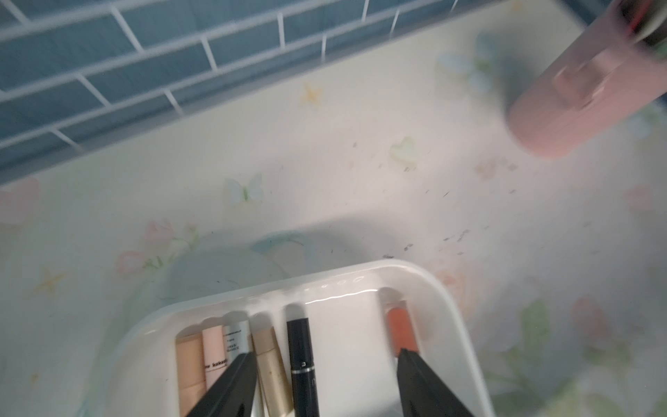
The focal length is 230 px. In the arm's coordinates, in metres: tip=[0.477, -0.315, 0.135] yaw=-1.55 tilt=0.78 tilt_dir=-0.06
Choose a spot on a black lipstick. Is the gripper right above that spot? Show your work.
Black lipstick: at (301, 357)
Spot straight below the gripper: (315, 326)
Error right in the image ≈ -0.011 m
Error up in the image ≈ -0.021 m
Image right, in the arm's axes = (cos(yaw), sin(yaw)) = (cos(-1.55), sin(-1.55)) = (0.021, -1.000)
Image up, in the arm's axes = (-sin(yaw), cos(yaw)) = (1.000, 0.021)
Move = error right × image right + error up × image up = -0.011 × (0.021, -1.000) + (-0.021) × (1.000, 0.021) = (-0.021, 0.011) m
Goal = tip + move = (0.477, -0.315) + (-0.021, 0.011) = (0.456, -0.304) m
Length of the move = √((-0.021)² + 0.011²) = 0.024 m
Lined up (within 0.02 m)? 0.024 ≥ 0.02, so no
